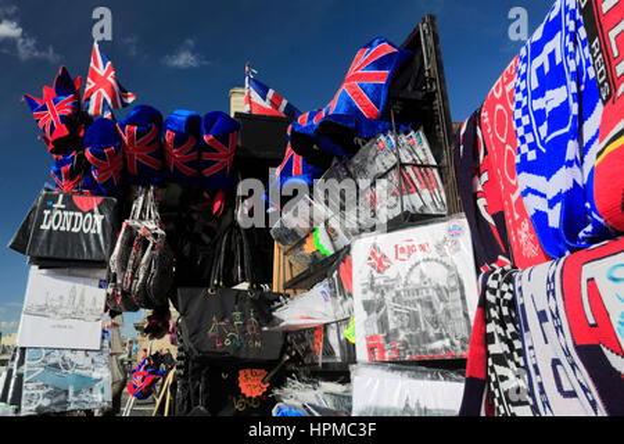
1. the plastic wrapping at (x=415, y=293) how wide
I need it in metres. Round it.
0.4 m
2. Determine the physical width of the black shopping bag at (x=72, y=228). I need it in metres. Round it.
0.4 m
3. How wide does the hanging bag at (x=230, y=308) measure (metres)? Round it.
0.4 m
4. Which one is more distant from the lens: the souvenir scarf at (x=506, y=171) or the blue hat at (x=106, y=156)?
the blue hat
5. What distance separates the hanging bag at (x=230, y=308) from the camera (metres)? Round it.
2.1 m
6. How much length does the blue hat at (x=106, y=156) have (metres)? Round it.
0.3 m
